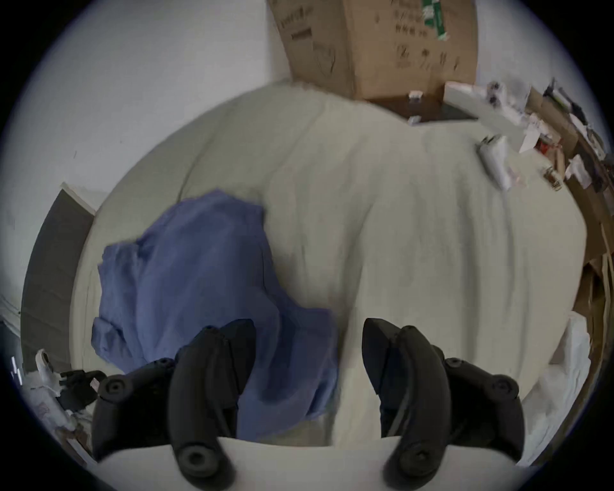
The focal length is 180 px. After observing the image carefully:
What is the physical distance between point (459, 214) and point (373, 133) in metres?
0.18

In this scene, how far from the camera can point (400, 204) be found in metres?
0.17

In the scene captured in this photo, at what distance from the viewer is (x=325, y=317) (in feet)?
0.42

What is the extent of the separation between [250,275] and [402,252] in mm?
154

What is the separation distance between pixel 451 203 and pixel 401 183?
6.3 cm

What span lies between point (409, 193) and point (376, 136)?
0.410 ft

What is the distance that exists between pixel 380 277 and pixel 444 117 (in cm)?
39.4

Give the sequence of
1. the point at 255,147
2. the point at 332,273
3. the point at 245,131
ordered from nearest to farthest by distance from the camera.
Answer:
the point at 332,273, the point at 255,147, the point at 245,131

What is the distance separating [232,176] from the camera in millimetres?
253

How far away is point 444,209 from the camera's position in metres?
0.16

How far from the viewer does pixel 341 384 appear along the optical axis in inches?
4.26

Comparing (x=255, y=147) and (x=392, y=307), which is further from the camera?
(x=255, y=147)

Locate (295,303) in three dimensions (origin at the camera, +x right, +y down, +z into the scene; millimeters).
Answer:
(-9, 48, 147)

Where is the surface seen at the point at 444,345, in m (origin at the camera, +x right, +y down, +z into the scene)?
(0.109, 0.079, 0.103)

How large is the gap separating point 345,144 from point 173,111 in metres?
0.92

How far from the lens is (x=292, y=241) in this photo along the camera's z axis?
0.17 metres

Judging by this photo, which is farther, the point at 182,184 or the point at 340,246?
the point at 182,184

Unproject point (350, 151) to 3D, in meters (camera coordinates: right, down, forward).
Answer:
(0.060, -0.129, 0.224)

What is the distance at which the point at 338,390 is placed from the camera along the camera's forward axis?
10.6 cm

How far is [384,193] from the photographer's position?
0.18m

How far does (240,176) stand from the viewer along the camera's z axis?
0.809 feet

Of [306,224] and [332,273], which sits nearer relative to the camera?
[332,273]

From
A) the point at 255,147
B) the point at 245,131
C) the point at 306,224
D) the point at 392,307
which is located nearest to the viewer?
the point at 392,307
